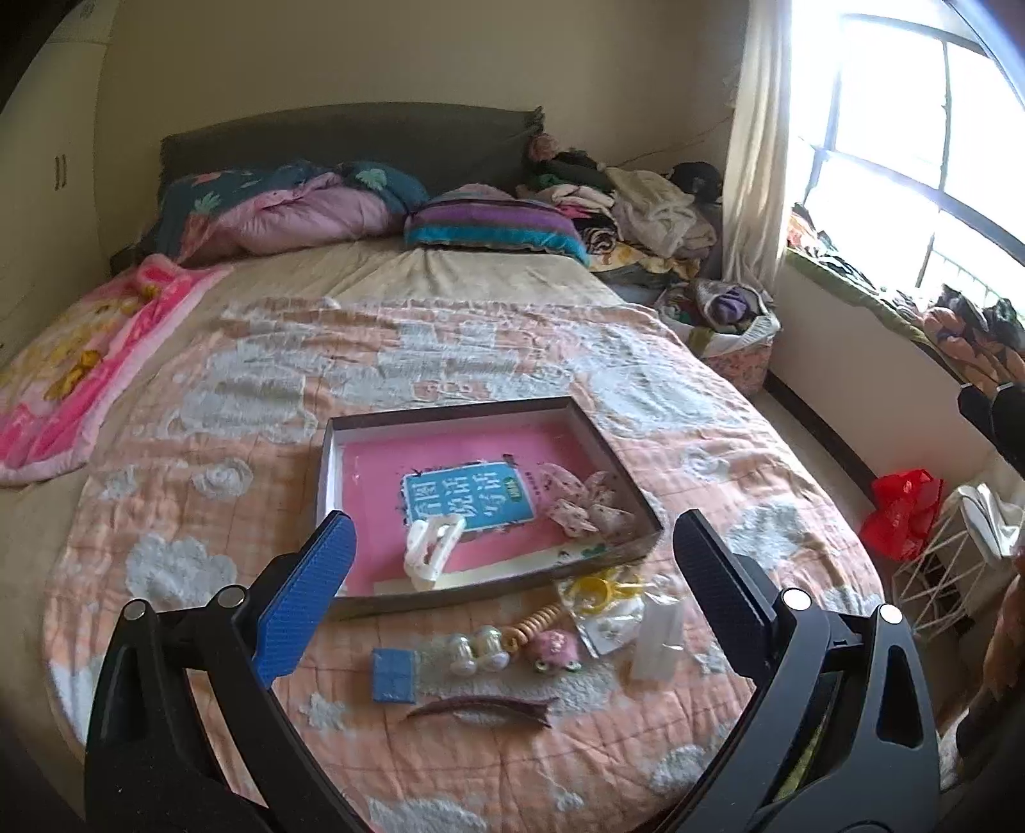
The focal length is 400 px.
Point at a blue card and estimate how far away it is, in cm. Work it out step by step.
Location: (485, 493)
Endpoints: (406, 508), (524, 488)
Apparent span = √((524 - 406)² + (508 - 488)²) = 120 px
True span ≈ 12.3 cm
Distance from the camera = focal length · true span / apparent span = 400 · 12.3 / 120 = 41.0 cm
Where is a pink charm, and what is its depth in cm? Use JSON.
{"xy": [553, 649], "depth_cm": 25.5}
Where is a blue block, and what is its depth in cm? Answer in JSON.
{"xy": [393, 684], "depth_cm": 21.8}
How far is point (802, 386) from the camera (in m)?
1.490
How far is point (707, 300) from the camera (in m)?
1.488
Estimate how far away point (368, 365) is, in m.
0.572
